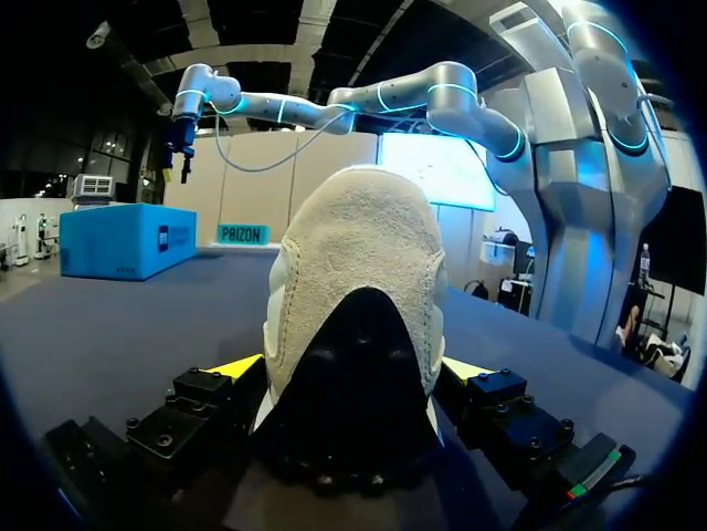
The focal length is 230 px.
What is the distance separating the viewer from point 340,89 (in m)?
0.606

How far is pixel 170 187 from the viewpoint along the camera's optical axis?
199.9 centimetres

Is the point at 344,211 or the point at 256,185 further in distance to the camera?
the point at 256,185

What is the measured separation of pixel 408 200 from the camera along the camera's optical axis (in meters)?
0.064

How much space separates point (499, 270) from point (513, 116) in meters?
2.507

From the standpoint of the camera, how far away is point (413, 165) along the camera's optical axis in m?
1.867

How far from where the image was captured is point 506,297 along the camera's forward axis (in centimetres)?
213.1

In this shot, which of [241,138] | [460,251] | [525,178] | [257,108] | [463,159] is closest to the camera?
[525,178]

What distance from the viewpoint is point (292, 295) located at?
0.208ft

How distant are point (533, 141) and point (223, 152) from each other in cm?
265.1

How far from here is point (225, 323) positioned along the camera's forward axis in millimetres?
217

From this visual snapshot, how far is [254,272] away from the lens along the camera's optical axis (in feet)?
1.595

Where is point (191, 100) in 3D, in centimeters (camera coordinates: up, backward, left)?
(47.2, -39.7, 44.2)

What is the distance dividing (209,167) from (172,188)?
1.803 feet

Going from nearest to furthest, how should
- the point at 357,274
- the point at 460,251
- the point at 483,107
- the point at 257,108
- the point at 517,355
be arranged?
the point at 357,274 → the point at 517,355 → the point at 483,107 → the point at 257,108 → the point at 460,251

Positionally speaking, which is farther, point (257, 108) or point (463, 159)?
point (463, 159)

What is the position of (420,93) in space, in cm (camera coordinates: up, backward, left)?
(44.2, -44.1, -17.1)

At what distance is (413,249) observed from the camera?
64 millimetres

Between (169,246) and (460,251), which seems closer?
(169,246)

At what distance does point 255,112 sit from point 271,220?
172.7 cm

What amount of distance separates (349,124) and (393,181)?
2.407 feet

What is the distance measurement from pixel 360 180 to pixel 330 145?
234.7cm

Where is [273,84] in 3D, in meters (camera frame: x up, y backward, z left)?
(4.432, -4.022, 1.863)
